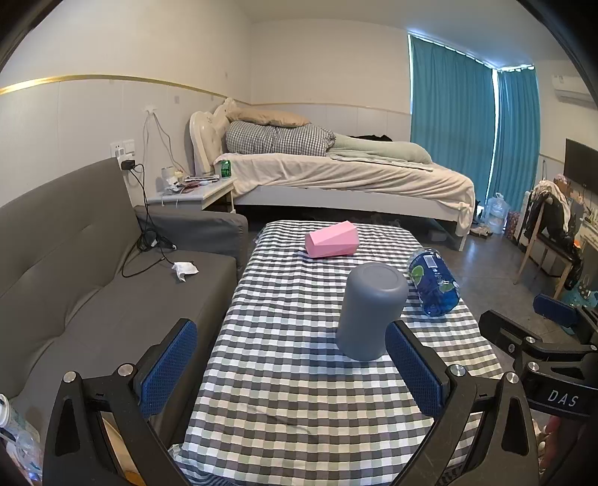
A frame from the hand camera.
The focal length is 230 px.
**Question:** Is the width of the pink block above 3.5 inches? (Y/N)
**Answer:** N

**Question:** Can you estimate how long the pink block is? In inches, please. A rough figure will do.
**Answer:** around 4 inches

**Question:** What is the distance between the camera and the blue plastic bottle? In inches, please. A rough figure will do.
**Answer:** around 11 inches

**Question:** Say how far the blue plastic bottle at <434, 282> is from the pink block at <335, 240>. In inches, please. A rough figure will do.
**Answer:** around 8 inches

